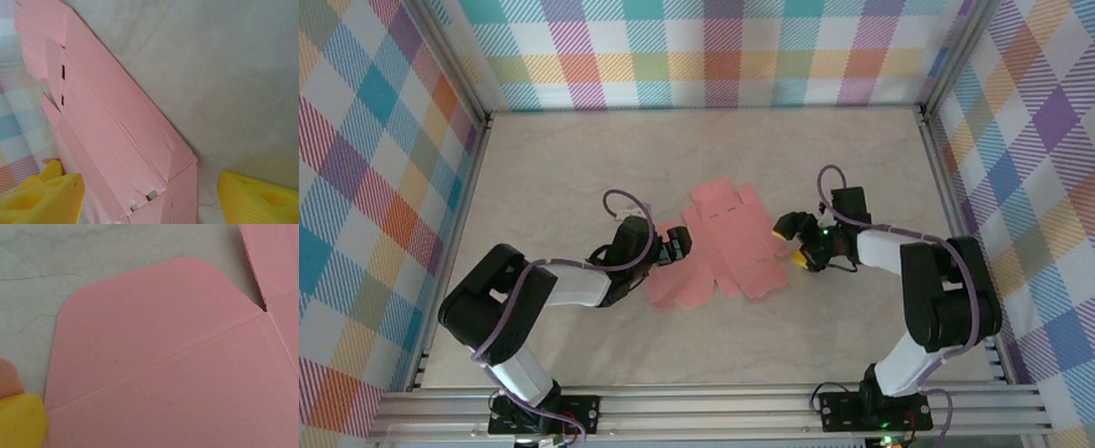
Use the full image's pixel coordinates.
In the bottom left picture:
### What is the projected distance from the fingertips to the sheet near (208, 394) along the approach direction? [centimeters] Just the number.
2.6

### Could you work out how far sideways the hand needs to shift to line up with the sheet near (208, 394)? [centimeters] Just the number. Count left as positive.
-0.4

